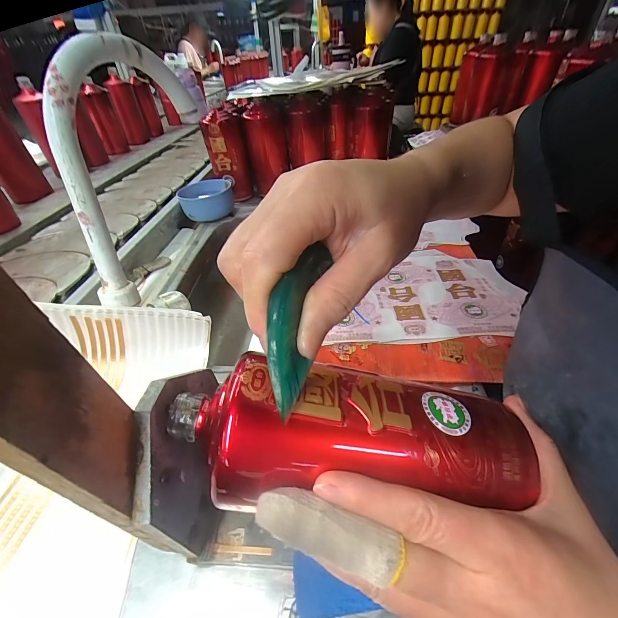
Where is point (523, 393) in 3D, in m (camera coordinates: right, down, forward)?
(0.179, 0.070, 0.255)

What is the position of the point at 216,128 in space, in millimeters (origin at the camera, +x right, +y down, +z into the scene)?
(-174, -337, 571)

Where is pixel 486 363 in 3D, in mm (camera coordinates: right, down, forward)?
(178, 55, 308)

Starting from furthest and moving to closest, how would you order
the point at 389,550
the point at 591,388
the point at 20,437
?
the point at 591,388 > the point at 389,550 > the point at 20,437

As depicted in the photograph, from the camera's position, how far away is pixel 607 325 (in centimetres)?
18.7

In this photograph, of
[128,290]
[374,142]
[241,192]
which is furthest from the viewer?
[374,142]

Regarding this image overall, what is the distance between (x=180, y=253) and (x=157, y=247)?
0.05 m

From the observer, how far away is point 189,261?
0.52 m

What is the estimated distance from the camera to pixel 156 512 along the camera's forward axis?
160 mm

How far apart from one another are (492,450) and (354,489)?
0.08m

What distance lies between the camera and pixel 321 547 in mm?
127

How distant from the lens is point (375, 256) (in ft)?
0.48

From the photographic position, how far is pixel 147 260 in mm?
533

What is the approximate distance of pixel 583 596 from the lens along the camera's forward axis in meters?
0.12

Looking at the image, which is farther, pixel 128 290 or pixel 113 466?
pixel 128 290

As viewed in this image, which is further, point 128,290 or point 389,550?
point 128,290

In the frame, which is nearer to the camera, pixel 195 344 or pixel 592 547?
pixel 592 547

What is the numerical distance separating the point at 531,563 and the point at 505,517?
16mm

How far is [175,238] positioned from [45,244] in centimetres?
19.9

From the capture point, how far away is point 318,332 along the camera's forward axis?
5.44 inches

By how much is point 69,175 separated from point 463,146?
308 millimetres

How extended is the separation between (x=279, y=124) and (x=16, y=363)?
63.1 centimetres

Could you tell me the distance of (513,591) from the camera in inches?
4.85
